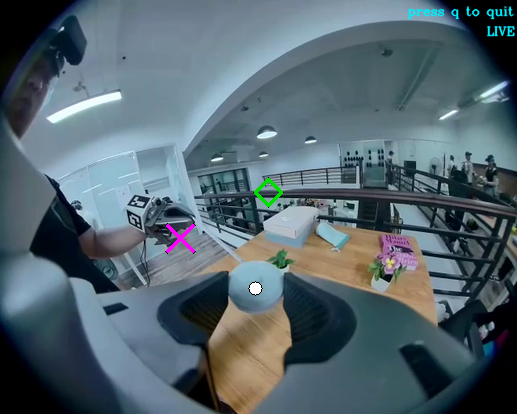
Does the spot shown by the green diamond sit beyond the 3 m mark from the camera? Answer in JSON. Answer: {"answer": false}
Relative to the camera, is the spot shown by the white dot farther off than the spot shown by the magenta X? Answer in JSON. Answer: {"answer": false}
